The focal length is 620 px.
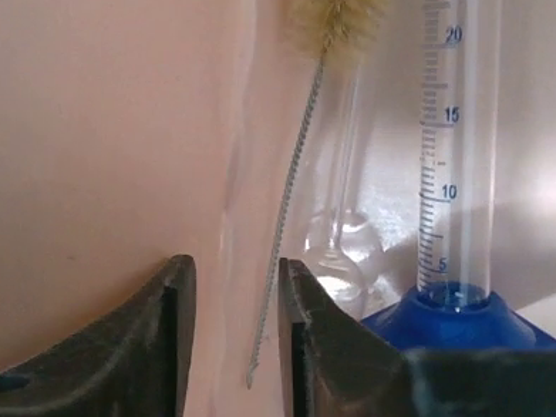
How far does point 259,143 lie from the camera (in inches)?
7.40

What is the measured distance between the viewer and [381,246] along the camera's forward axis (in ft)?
0.647

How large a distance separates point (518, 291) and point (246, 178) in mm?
92

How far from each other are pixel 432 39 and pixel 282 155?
55 millimetres

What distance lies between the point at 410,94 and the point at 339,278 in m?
0.062

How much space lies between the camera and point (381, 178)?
0.192 metres

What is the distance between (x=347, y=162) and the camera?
0.192m

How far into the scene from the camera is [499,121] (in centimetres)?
18.0

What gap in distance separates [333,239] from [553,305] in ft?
0.232

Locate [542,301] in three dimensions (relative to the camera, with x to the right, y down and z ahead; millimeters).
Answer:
(82, 29, 194)

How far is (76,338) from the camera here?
3.80 inches

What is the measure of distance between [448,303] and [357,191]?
0.046 meters

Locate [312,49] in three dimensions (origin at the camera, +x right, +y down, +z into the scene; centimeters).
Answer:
(1.0, -4.7, 18.0)

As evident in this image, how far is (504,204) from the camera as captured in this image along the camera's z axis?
0.187 metres

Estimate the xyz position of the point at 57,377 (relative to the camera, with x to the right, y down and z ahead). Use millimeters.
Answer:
(-29, 22, 80)

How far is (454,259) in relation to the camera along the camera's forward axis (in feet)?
0.571

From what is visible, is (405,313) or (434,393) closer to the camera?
(434,393)

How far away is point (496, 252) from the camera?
0.193 metres
